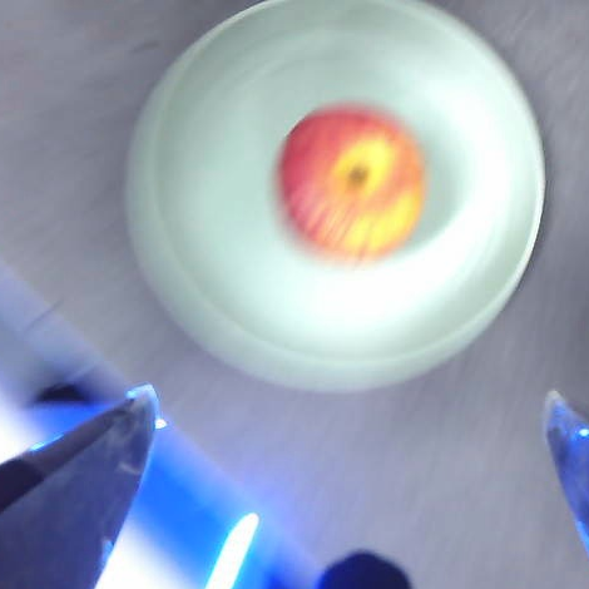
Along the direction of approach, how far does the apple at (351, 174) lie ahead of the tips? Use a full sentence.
The along-axis distance from the fingertips to the apple at (351, 174) works out to 12.9 centimeters.

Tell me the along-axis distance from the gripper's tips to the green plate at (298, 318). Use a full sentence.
The axial distance from the jaws to the green plate at (298, 318) is 16.3 centimeters.

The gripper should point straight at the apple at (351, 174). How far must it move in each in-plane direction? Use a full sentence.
The sideways and vertical offset from the gripper's axis to the apple at (351, 174) is 0.1 centimeters left and 3.5 centimeters up.

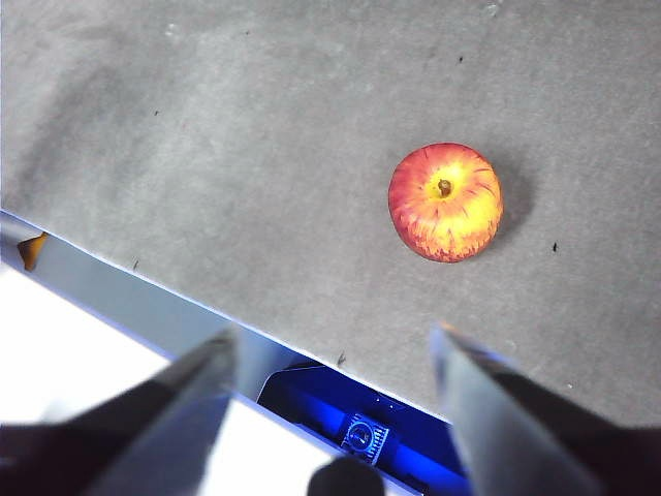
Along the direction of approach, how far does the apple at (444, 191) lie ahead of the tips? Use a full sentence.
The along-axis distance from the fingertips to the apple at (444, 191) works out to 15.8 centimeters.

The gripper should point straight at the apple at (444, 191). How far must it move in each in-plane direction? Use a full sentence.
The sideways and vertical offset from the gripper's axis to the apple at (444, 191) is 6.4 centimeters right and 0.2 centimeters up.

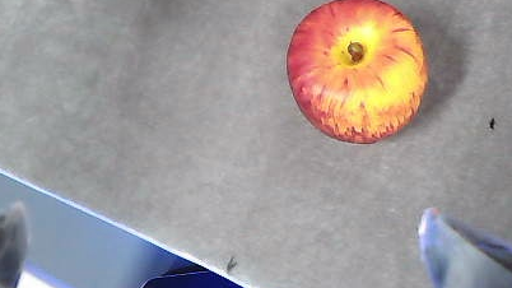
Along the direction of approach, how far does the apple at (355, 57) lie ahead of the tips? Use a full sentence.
The along-axis distance from the fingertips to the apple at (355, 57) works out to 15.7 centimeters.

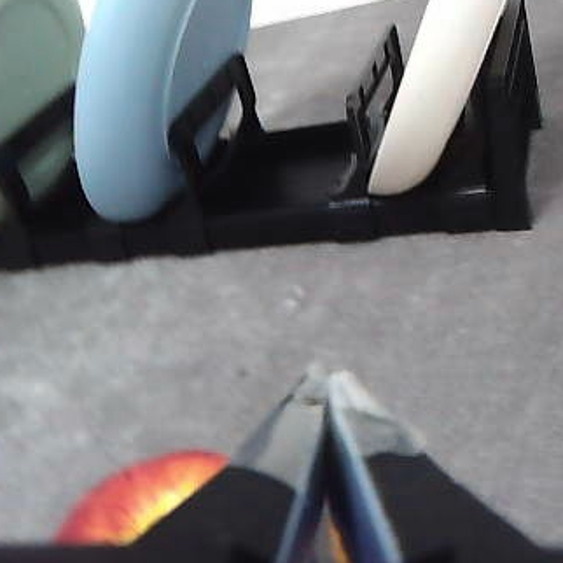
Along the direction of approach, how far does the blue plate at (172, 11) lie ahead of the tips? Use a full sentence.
The along-axis distance from the fingertips to the blue plate at (172, 11) works out to 27.3 centimeters.

